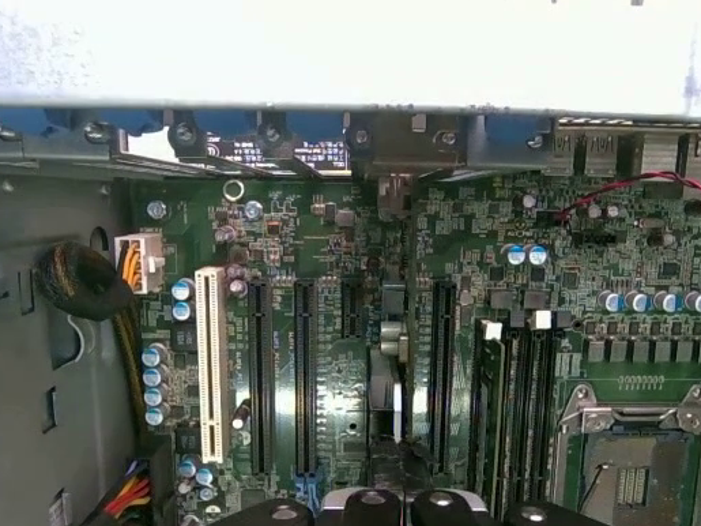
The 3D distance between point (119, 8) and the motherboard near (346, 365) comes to 0.183 m.
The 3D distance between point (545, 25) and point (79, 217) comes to 0.181 m.
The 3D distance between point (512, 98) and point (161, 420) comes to 0.212 m.
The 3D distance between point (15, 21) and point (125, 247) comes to 0.140 m.
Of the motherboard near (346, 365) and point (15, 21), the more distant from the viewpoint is the motherboard near (346, 365).
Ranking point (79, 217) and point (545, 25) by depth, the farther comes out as point (79, 217).
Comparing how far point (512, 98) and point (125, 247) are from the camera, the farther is point (125, 247).
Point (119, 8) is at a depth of 0.082 m.
